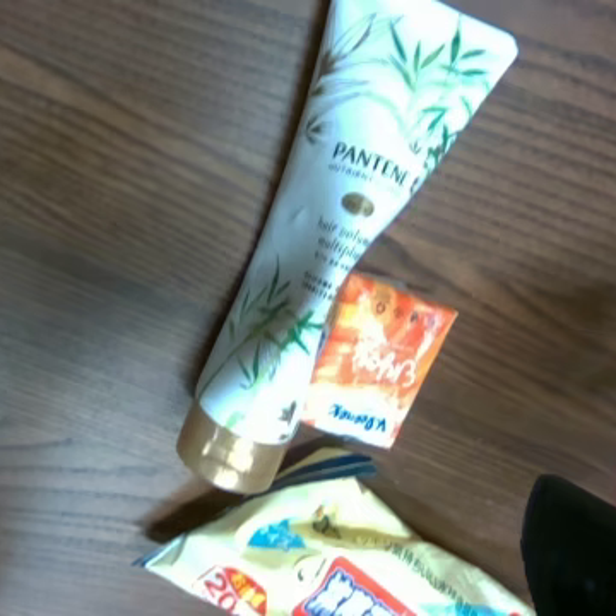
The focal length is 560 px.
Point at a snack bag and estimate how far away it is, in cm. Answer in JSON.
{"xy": [387, 325], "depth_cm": 24.2}
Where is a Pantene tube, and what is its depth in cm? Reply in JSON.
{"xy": [414, 60], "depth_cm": 20.5}
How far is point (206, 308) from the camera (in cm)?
26.4
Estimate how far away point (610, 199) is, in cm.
26.1
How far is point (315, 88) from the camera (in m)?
0.212
